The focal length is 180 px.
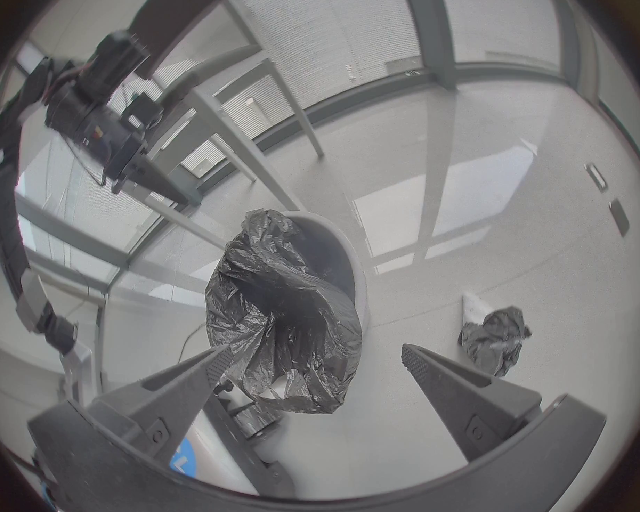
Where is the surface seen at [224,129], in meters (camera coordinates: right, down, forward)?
(-0.135, -0.181, 0.204)

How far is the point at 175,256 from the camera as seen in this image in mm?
845

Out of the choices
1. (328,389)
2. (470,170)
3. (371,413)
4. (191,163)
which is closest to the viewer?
(328,389)

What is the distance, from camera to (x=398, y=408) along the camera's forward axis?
27.5 centimetres

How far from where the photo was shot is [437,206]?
0.400 meters

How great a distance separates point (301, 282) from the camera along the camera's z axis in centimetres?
17.0

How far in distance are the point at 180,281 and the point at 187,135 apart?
2.531ft

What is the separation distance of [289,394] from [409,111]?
916 mm

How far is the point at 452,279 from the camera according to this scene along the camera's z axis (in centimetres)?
33.0

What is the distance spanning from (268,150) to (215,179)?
1.206 ft

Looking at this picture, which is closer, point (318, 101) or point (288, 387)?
point (288, 387)

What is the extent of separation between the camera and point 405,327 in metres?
0.336

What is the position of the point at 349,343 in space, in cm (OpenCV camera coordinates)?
(2.5, 7.3, 14.1)

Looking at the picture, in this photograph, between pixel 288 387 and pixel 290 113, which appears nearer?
pixel 288 387

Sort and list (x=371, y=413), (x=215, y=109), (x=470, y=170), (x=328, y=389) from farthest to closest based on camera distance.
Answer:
(x=470, y=170)
(x=371, y=413)
(x=215, y=109)
(x=328, y=389)

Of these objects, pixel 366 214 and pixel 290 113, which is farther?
pixel 290 113

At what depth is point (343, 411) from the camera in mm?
309

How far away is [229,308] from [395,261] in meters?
0.349

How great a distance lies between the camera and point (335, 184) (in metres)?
0.556

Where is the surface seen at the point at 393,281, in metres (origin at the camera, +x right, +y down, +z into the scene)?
(0.164, 0.056, 0.382)

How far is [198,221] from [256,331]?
2.950 ft

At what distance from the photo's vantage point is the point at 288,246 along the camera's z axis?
231 mm

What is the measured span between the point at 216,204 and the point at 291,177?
1.525 feet
